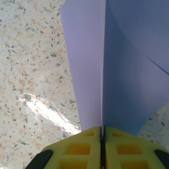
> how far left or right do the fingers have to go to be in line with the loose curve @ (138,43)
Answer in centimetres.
2.5 centimetres right
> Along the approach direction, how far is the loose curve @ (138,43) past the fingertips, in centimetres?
around 3.7 centimetres
